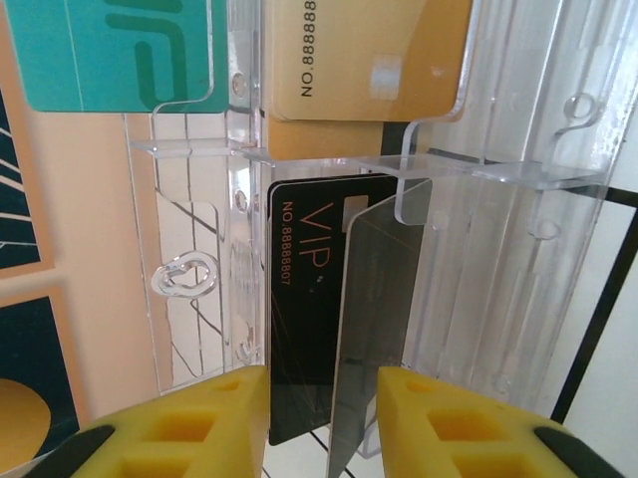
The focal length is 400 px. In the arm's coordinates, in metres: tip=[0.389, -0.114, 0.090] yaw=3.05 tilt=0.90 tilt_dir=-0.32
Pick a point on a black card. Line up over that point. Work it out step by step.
Black card: at (304, 299)
Going straight down, the gripper lands at: (491, 298)
Gap right in the picture ≈ -0.023 m
Gap up in the picture ≈ 0.011 m
Picture right, in the arm's axes = (cos(yaw), sin(yaw)) = (cos(3.05), sin(3.05)) = (-0.996, 0.091)
Picture up, in the arm's axes = (-sin(yaw), cos(yaw)) = (-0.091, -0.996)
Move = gap right × picture right + gap up × picture up = -0.023 × (-0.996, 0.091) + 0.011 × (-0.091, -0.996) = (0.022, -0.013) m
Goal = tip + move = (0.389, -0.114) + (0.022, -0.013) = (0.411, -0.127) m
Length of the move = √(0.022² + (-0.013)²) = 0.026 m
Lined up before moving (within 0.02 m)? 0.026 ≥ 0.02, so no
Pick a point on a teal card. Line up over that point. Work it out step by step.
Teal card: at (110, 50)
Going straight down, the gripper lands at: (491, 298)
Gap right in the picture ≈ -0.066 m
Gap up in the picture ≈ 0.079 m
Picture right, in the arm's axes = (cos(yaw), sin(yaw)) = (cos(3.05), sin(3.05)) = (-0.996, 0.091)
Picture up, in the arm's axes = (-sin(yaw), cos(yaw)) = (-0.091, -0.996)
Move = gap right × picture right + gap up × picture up = -0.066 × (-0.996, 0.091) + 0.079 × (-0.091, -0.996) = (0.059, -0.085) m
Goal = tip + move = (0.389, -0.114) + (0.059, -0.085) = (0.448, -0.199) m
Length of the move = √(0.059² + (-0.085)²) = 0.103 m
Lined up before moving (within 0.02 m)? 0.103 ≥ 0.02, so no
